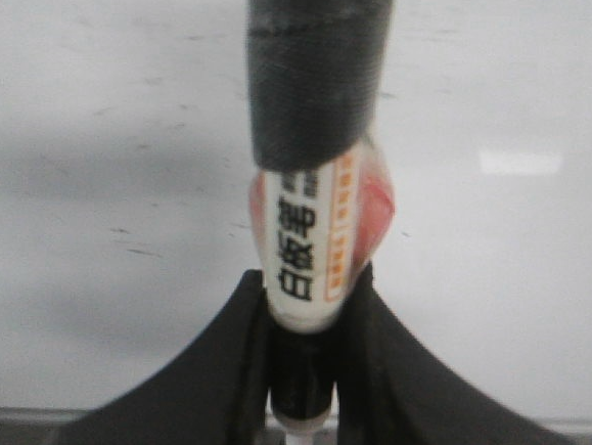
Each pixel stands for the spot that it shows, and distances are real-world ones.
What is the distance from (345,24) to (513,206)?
0.457 feet

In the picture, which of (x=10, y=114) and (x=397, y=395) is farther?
(x=10, y=114)

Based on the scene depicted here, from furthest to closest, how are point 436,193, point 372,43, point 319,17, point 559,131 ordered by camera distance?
point 436,193
point 559,131
point 372,43
point 319,17

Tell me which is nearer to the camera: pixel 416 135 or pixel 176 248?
pixel 416 135

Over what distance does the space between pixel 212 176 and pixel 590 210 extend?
0.136 metres

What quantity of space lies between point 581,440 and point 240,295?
0.282m

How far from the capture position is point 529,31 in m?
0.133

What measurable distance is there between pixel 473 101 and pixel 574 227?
2.90 inches

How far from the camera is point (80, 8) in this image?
13.2 centimetres

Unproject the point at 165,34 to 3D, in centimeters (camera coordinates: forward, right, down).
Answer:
(13.5, -3.5, -5.1)

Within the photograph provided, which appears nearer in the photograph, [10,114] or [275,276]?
[275,276]

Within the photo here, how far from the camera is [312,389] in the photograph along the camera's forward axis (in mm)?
109

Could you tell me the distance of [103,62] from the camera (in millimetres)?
143

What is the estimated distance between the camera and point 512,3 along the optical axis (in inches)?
5.03

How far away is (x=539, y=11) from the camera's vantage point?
129 mm

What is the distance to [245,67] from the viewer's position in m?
0.143

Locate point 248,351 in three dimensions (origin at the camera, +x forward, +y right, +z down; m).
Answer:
(0.085, -0.008, 0.021)

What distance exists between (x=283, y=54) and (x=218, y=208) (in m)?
0.123

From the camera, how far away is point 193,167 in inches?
6.73

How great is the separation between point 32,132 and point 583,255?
8.09 inches

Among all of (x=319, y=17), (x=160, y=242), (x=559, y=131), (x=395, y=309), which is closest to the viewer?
(x=319, y=17)

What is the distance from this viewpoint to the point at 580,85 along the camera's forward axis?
14.5 cm

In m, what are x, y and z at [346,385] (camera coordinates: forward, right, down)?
(0.097, 0.010, 0.031)
